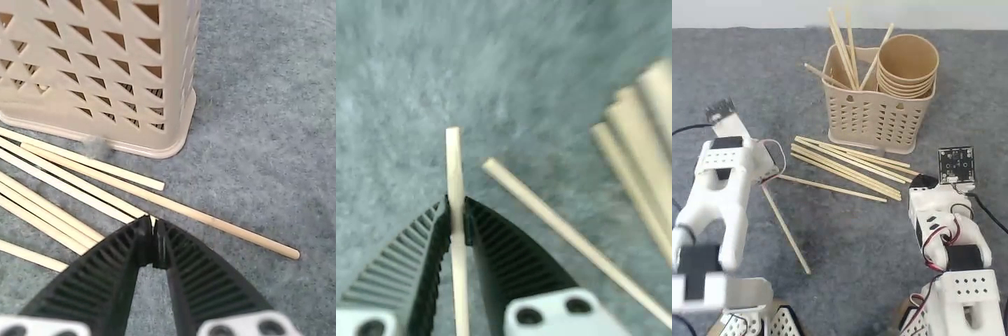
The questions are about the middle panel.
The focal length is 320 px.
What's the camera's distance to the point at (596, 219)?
15.4 centimeters
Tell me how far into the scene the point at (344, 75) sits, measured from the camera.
11.8 centimeters
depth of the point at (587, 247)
15.9 centimeters
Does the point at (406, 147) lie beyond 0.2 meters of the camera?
no
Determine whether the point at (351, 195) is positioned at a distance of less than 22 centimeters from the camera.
yes
